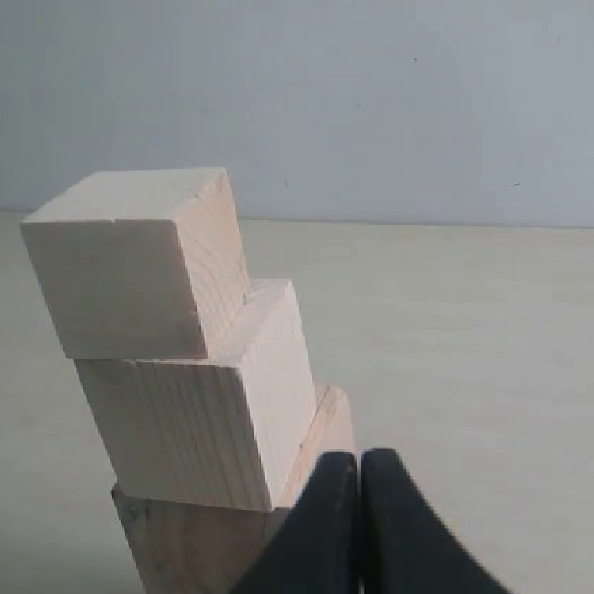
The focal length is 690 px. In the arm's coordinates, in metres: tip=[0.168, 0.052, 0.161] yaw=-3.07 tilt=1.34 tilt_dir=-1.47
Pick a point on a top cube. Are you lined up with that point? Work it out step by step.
Top cube: at (135, 252)
Where the gripper would land if lowered straight down: below the image
Gap right in the image ≈ -0.050 m
Gap up in the image ≈ 0.062 m
Image right, in the arm's axes = (cos(yaw), sin(yaw)) = (cos(-3.07), sin(-3.07)) = (-0.997, -0.072)
Image up, in the arm's axes = (-sin(yaw), cos(yaw)) = (0.072, -0.997)
Move = gap right × image right + gap up × image up = -0.050 × (-0.997, -0.072) + 0.062 × (0.072, -0.997) = (0.054, -0.058) m
Target = tip + move = (0.168, 0.052) + (0.054, -0.058) = (0.222, -0.006) m
Length of the move = √(0.054² + (-0.058)²) = 0.079 m
Lined up (within 0.02 m)? 0.079 ≥ 0.02, so no
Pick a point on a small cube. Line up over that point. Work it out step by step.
Small cube: at (195, 431)
Where the gripper would land if lowered straight down: below the image
Gap right in the image ≈ -0.045 m
Gap up in the image ≈ 0.055 m
Image right, in the arm's axes = (cos(yaw), sin(yaw)) = (cos(-3.07), sin(-3.07)) = (-0.997, -0.072)
Image up, in the arm's axes = (-sin(yaw), cos(yaw)) = (0.072, -0.997)
Move = gap right × image right + gap up × image up = -0.045 × (-0.997, -0.072) + 0.055 × (0.072, -0.997) = (0.049, -0.052) m
Target = tip + move = (0.168, 0.052) + (0.049, -0.052) = (0.217, 0.000) m
Length of the move = √(0.049² + (-0.052)²) = 0.071 m
Lined up already (within 0.02 m)? 0.071 ≥ 0.02, so no
